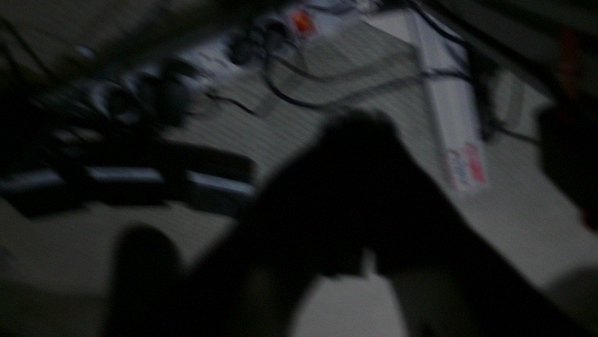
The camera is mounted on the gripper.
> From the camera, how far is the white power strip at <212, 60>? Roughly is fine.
It's roughly 484 millimetres from the lens.
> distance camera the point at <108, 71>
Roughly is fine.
I'd estimate 506 millimetres.
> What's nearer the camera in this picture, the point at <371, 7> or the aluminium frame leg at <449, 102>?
Going with the point at <371, 7>.
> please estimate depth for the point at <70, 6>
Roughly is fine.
Around 504 millimetres.
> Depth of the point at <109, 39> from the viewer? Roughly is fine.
Roughly 525 millimetres.
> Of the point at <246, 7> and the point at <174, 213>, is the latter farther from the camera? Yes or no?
yes
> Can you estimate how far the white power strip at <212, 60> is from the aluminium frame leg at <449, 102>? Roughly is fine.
Straight line: 358 millimetres.
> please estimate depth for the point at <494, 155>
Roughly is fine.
The point at <494, 155> sits about 655 millimetres away.
